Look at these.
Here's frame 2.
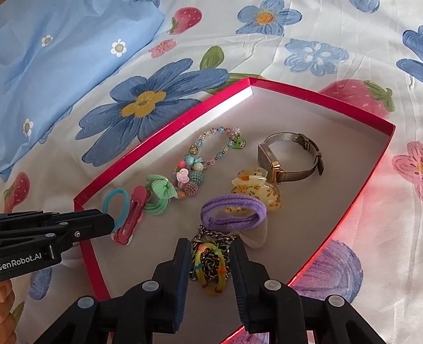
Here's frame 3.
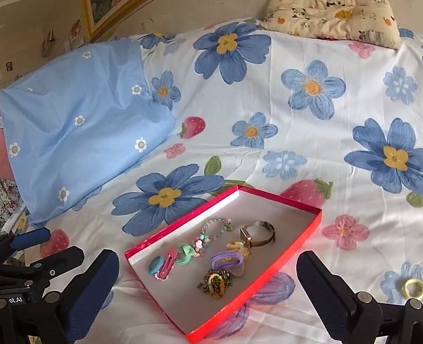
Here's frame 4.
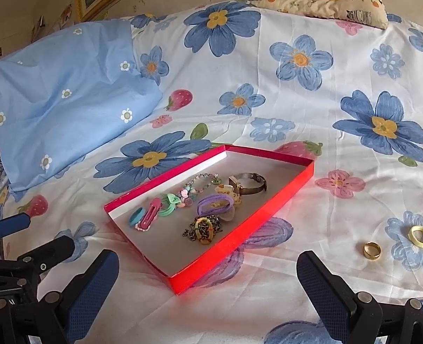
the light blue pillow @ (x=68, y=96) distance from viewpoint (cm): 67.5
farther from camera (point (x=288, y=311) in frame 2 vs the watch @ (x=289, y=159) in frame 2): watch @ (x=289, y=159) in frame 2
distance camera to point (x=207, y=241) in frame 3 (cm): 35.8
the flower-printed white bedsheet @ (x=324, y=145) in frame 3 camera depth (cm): 52.6
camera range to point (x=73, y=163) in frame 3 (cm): 60.0
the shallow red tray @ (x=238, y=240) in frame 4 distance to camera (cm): 22.1
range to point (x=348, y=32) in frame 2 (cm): 29.3
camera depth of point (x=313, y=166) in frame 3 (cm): 48.4
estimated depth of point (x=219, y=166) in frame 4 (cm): 43.0
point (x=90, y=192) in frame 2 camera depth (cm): 22.4
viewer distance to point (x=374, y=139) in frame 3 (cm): 45.6
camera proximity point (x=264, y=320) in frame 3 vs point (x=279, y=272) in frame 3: point (x=264, y=320) in frame 3
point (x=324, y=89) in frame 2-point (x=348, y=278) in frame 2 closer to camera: point (x=348, y=278) in frame 2
